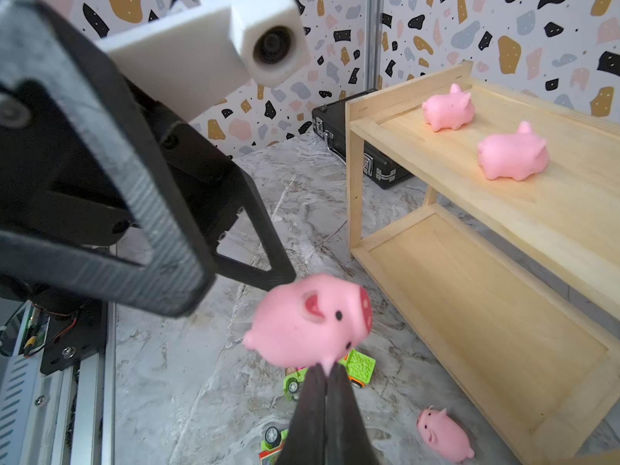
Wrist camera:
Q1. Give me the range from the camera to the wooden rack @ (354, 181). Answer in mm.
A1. 319 millimetres

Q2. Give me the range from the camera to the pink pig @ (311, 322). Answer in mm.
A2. 90 millimetres

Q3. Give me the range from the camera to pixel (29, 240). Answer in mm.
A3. 70 millimetres

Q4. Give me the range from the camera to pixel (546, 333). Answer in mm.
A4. 285 millimetres

